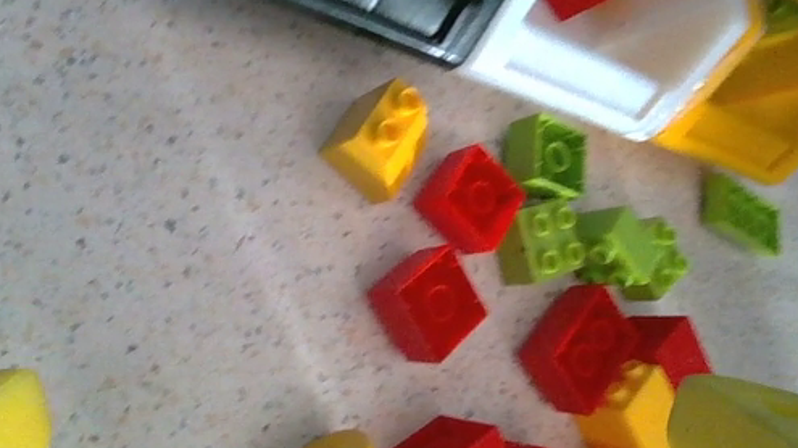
**If a vertical line through the gripper splits the frame and I delete the piece lacking the yellow brick at (626, 426), is it the right or left piece that gets deleted?**
left

**Which side of the photo, bottom or top, should a crop start from so that the yellow brick at (626, 426) disappears before the red lego at (471, 200)?**
bottom

**If the photo is cropped starting at the lower edge, would the yellow lego at (374, 144) be removed before the yellow brick at (626, 426)?**
no

**If a scanner moves across this frame left to right, which of the yellow brick at (626, 426) or the red lego at (471, 200) gets scanned earlier?**
the red lego

